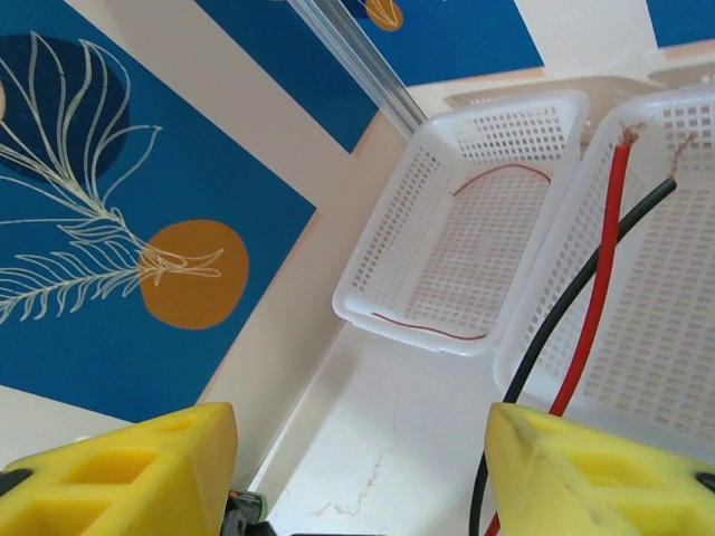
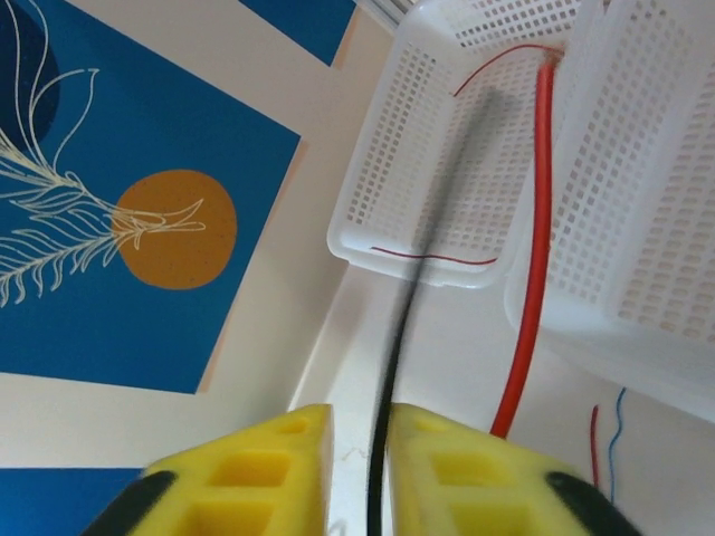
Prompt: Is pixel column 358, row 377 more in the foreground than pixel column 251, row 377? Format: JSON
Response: {"answer": true}

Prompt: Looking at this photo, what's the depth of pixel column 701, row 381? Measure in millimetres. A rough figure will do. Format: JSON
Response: {"answer_mm": 251}

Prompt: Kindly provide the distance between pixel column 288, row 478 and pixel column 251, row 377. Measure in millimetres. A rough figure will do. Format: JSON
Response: {"answer_mm": 669}

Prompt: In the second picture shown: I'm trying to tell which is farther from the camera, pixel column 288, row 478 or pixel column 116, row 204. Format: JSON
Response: {"answer": "pixel column 116, row 204"}

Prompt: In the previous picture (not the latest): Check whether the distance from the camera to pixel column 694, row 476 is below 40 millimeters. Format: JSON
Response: {"answer": false}

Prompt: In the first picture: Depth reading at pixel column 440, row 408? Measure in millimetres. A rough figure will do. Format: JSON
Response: {"answer_mm": 542}

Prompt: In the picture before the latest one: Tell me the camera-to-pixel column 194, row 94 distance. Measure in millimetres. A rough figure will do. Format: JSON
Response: {"answer_mm": 575}

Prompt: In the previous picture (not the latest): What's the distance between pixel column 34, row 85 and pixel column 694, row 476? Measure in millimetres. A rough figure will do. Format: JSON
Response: {"answer_mm": 621}

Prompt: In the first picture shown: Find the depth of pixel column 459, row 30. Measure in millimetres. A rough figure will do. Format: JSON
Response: {"answer_mm": 561}

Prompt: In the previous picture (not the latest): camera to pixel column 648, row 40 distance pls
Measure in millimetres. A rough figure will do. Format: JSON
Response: {"answer_mm": 441}

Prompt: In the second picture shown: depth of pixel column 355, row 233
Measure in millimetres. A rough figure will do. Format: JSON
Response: {"answer_mm": 554}

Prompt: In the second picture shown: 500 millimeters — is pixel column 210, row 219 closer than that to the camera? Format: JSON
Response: {"answer": false}

